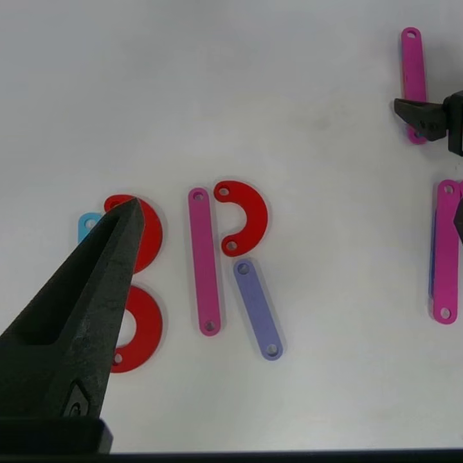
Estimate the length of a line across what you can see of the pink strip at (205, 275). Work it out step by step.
Actual size ≈ 13.0 cm
Endpoints: (198, 187), (211, 335)
Size in pixels = √((211 − 198)² + (335 − 187)²) = 149 px
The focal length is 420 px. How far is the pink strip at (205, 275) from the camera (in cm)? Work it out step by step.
Depth = focal length × actual size / size in pixels = 420 × 13.0 / 149 = 36.6 cm
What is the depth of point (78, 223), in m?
0.357
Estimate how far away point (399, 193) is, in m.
0.387
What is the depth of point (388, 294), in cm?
36.1
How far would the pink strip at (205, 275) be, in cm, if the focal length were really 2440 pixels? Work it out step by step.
Depth = focal length × actual size / size in pixels = 2440 × 13.0 / 149 = 212.9 cm
